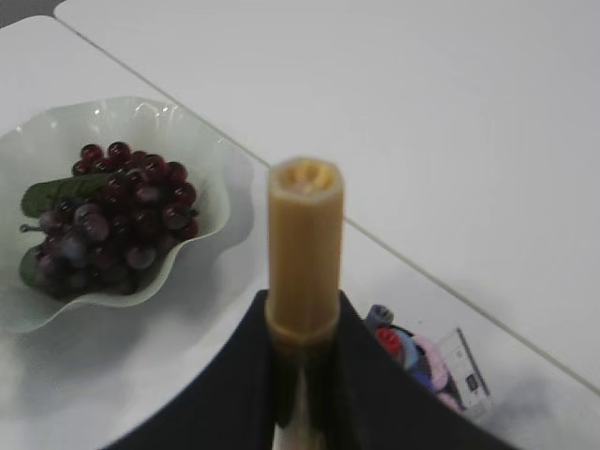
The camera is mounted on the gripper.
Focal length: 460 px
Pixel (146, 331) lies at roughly 0.342 m from the camera.
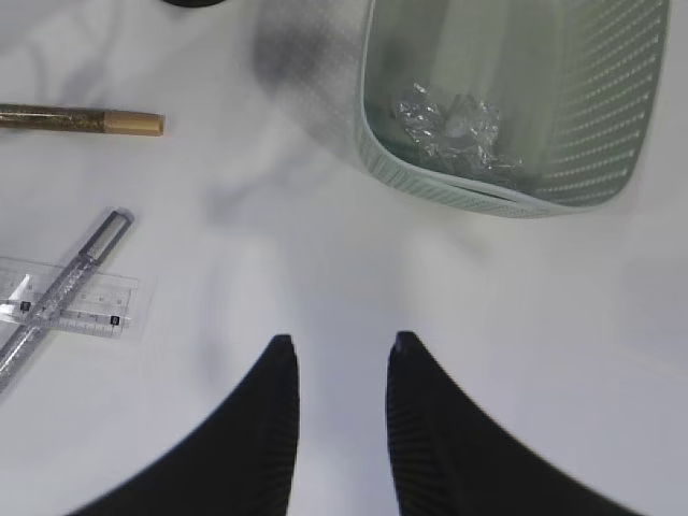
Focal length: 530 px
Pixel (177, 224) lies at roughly 0.328 m from the camera.
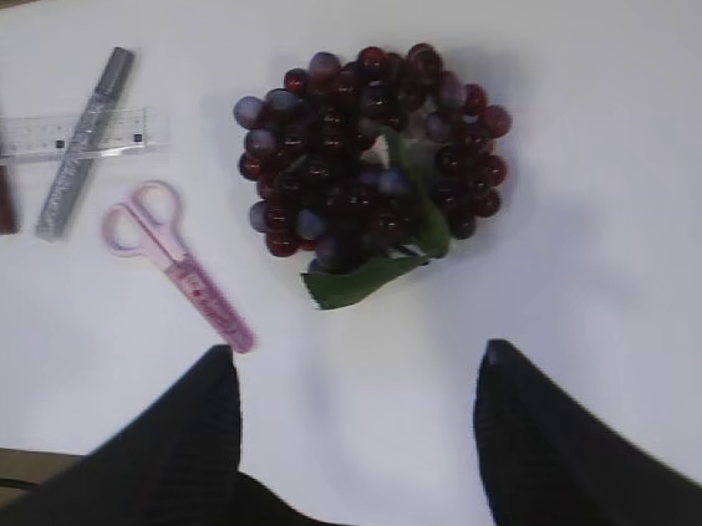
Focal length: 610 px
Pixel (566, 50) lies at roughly 0.361 m from the camera.
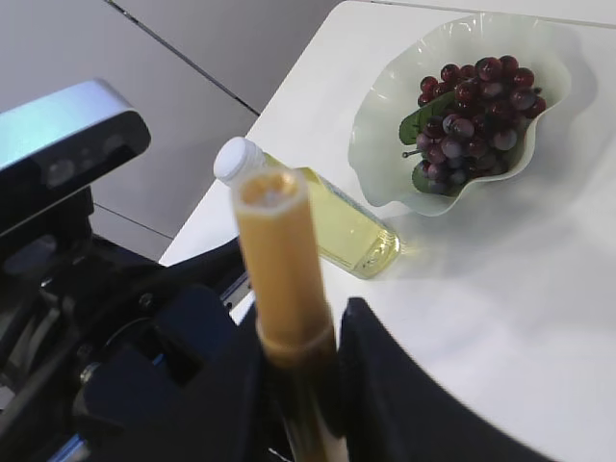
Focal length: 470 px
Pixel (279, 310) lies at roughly 0.083 m from the camera.
